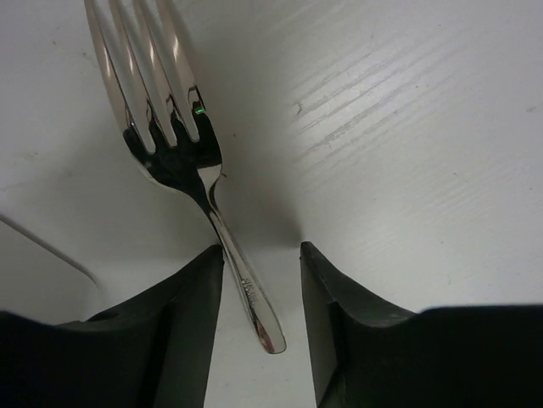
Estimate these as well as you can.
Camera distance of the surface at [264, 62]? Use cm. Leave out the unit. 10.6
If I'm looking through this camera, how far away is the surface at [107, 163]? Use cm. Leave out the unit. 11.9
what is distance of the surface at [93, 356] to the camera
Use cm. Leave out the unit. 4.7
If I'm looking through this camera, how far away is the surface at [407, 257]? Use cm. Leave out the unit. 17.1
How far back from the lens is the surface at [265, 338]? Use cm. Leave out the unit. 19.0
please estimate depth for the surface at [27, 231]
Use cm. Leave out the unit. 13.0
depth of the surface at [171, 33]
Use cm. Leave out the unit. 9.7
